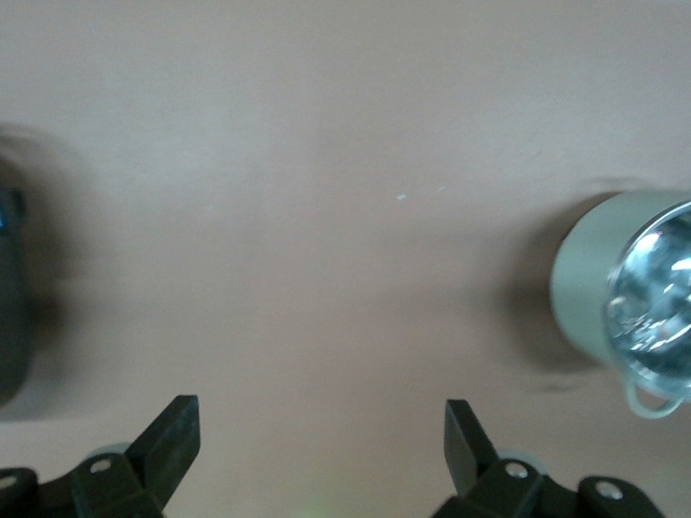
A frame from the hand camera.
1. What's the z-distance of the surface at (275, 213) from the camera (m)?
0.566 m
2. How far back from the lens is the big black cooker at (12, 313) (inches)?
20.0 in
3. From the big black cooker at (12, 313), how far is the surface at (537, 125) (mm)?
710 mm
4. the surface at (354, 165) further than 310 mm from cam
yes
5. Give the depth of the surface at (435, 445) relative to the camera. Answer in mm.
639 mm
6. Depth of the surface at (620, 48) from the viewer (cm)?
54.5 cm
